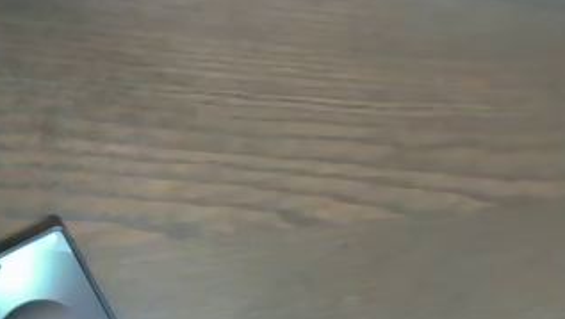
Input: If you measured from the camera, would the point at (x=362, y=139) or the point at (x=141, y=164) be closer?
Output: The point at (x=141, y=164).
Input: Is the point at (x=485, y=286) in excess of 640 mm from the lens?
Output: No.
Input: Give the 3D distance separating the point at (x=312, y=236) and the point at (x=141, y=164). [mm] A rough figure will do.
Output: About 128 mm.
Input: Which lies at a shorter distance from the camera: the point at (x=68, y=189) or the point at (x=312, y=236)?
Output: The point at (x=68, y=189).
Input: Is the point at (x=435, y=182) or the point at (x=15, y=316) the nearer one?
Output: The point at (x=15, y=316).
Input: I need the actual distance from the point at (x=68, y=189) to the point at (x=15, y=316), not the on-screen one. [mm] A rough figure will do.
Output: About 75 mm.
